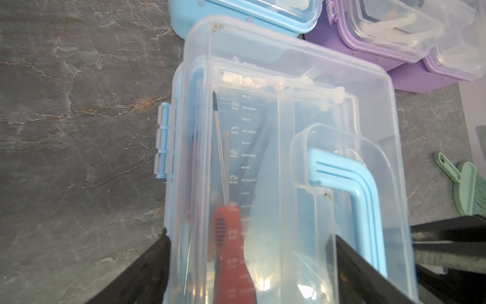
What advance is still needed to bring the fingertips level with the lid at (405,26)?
0.176 meters.

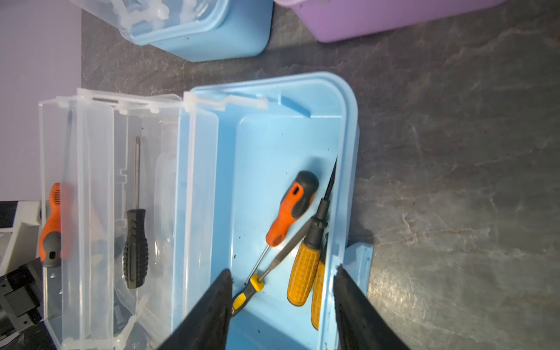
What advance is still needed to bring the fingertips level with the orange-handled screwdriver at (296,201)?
0.090 meters.

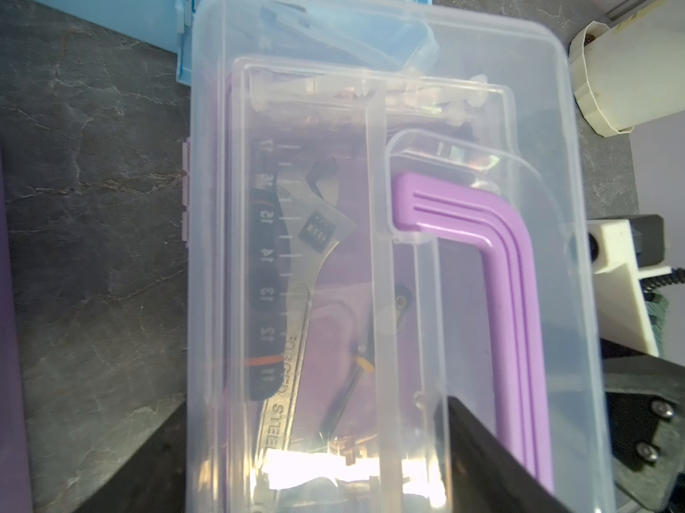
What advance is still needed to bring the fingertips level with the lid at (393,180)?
0.027 meters.

